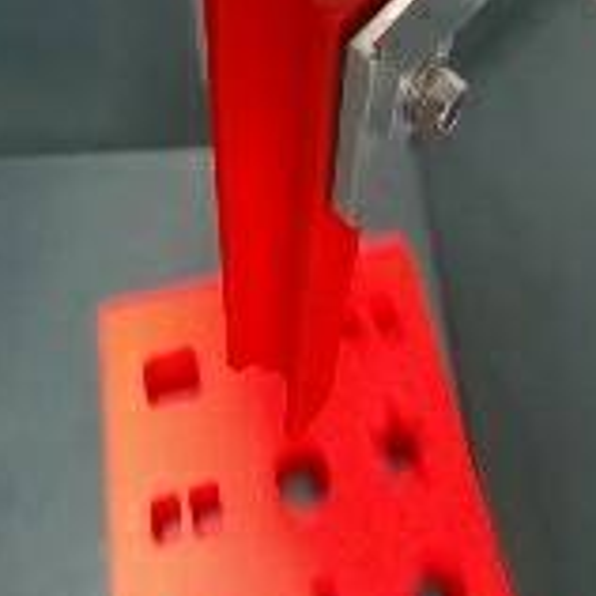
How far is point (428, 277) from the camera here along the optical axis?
497 millimetres

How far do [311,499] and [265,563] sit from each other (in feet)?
0.213

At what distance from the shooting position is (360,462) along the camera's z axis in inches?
15.24

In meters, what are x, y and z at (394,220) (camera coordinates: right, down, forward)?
(0.084, -0.051, 0.517)

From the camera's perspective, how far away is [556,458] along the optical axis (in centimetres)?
39.5

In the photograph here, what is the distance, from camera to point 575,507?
0.380 m

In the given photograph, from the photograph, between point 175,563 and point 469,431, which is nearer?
point 175,563

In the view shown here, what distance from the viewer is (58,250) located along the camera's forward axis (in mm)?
490

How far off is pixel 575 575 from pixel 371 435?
13.4 centimetres

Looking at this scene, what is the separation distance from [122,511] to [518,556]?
25.4 centimetres

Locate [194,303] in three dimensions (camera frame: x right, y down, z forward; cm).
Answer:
(-7.5, 0.3, 42.1)

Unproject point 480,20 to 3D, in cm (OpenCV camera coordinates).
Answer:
(15.1, -17.2, 48.0)

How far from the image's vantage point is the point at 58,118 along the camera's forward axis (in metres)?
0.499

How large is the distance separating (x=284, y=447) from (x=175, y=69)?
0.827 ft

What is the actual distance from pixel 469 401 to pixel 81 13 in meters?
0.369

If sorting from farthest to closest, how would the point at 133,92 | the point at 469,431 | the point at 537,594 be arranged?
the point at 133,92, the point at 469,431, the point at 537,594

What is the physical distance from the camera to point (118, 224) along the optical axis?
0.502 meters

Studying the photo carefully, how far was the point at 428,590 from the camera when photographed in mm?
390

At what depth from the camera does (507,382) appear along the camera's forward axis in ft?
1.412

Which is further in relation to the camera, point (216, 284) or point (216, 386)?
point (216, 284)

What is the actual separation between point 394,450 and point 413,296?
0.274 ft

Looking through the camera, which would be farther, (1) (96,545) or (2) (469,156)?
(2) (469,156)

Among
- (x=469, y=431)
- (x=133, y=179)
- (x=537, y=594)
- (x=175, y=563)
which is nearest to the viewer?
(x=175, y=563)
